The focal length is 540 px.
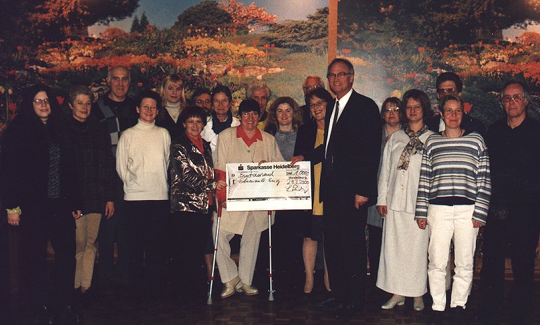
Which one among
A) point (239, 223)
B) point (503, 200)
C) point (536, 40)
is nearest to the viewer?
point (503, 200)

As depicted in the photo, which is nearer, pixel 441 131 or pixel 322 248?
pixel 441 131

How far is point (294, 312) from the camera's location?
4719 mm

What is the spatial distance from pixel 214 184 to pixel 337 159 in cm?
116

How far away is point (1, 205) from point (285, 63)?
3.90 meters

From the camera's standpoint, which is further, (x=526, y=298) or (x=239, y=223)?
(x=239, y=223)

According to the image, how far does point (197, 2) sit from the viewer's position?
712 cm

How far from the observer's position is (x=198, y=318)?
4516 mm

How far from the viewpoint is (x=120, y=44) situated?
7.22 m

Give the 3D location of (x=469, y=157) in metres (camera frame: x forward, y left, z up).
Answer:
(4.29, -1.57, 0.04)

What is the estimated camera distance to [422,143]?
457 centimetres

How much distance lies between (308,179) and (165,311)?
172 cm

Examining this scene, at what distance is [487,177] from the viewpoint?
14.2ft

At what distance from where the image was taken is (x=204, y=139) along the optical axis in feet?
17.5

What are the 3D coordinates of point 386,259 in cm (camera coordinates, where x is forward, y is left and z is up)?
(477, -102, -85)

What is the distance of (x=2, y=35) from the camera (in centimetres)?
723

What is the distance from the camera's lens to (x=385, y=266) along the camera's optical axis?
15.8 feet

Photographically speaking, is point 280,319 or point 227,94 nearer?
point 280,319

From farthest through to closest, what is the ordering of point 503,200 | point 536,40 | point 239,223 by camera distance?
point 536,40, point 239,223, point 503,200

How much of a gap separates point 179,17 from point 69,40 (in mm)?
1506

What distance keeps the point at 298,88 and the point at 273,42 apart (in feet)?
2.24

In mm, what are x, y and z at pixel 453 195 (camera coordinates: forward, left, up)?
(4285, -1449, -261)

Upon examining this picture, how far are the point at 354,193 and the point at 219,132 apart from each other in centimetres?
177
